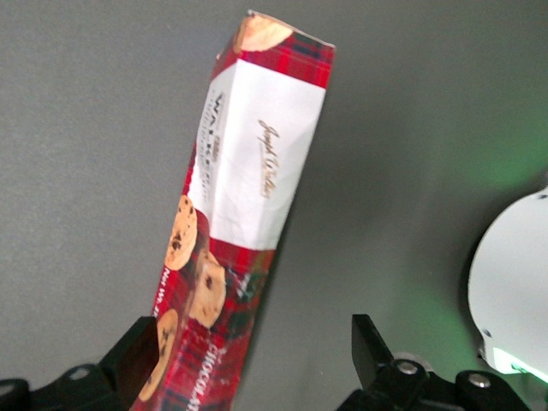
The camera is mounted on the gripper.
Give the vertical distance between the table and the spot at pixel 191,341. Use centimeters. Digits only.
8.5

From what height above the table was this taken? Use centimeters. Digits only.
22.0

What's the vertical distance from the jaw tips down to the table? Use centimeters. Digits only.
7.1

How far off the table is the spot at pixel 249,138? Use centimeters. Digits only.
8.8

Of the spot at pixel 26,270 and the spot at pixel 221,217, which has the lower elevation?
spot at pixel 26,270

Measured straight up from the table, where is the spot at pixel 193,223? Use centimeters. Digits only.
2.5

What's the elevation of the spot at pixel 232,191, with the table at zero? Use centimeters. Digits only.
8.8

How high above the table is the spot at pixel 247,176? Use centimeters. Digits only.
8.9

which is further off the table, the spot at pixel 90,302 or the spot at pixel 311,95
spot at pixel 311,95

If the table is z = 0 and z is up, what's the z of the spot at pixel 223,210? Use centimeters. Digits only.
8.7

